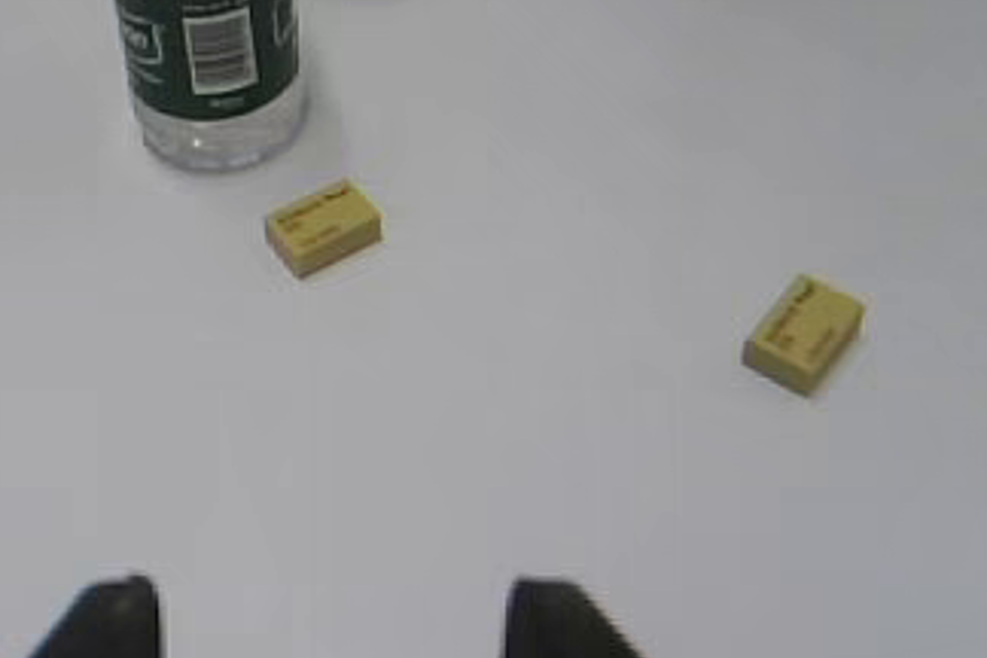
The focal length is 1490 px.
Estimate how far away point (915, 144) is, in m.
0.494
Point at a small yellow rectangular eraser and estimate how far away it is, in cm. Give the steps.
Pixel: (324, 226)
Endpoints: (277, 249), (371, 205)
Apparent size = √((371 - 277)² + (249 - 205)²) = 104 px
Physical size ≈ 3.3 cm
Depth = focal length · physical size / apparent size = 1490 · 3.3 / 104 = 47.3 cm
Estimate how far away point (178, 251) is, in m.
0.480
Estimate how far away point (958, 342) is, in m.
0.438
